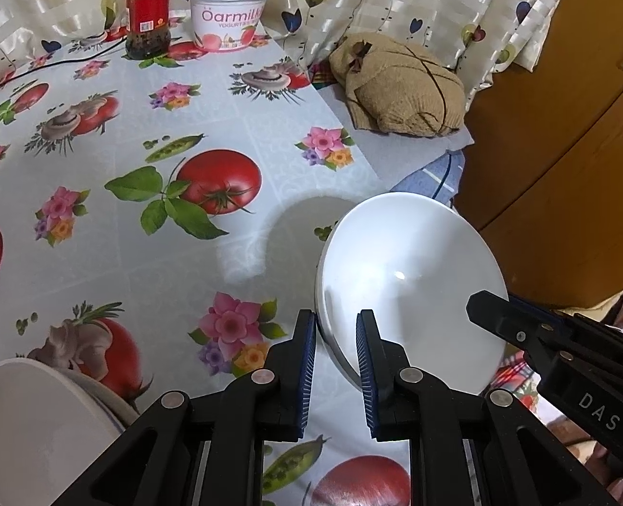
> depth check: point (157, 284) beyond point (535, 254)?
no
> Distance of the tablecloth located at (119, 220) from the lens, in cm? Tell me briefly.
Estimated at 18 centimetres.
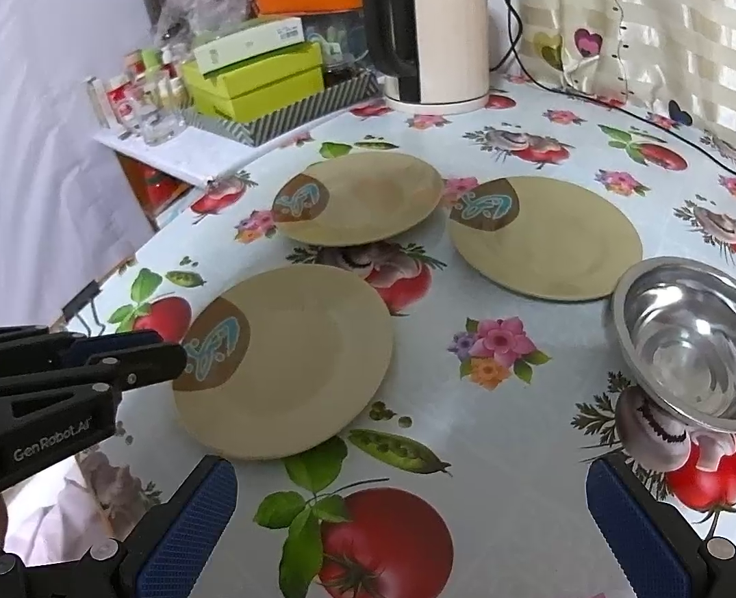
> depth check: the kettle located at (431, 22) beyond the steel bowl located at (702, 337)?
yes
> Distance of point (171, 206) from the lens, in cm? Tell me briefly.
Estimated at 94 centimetres.
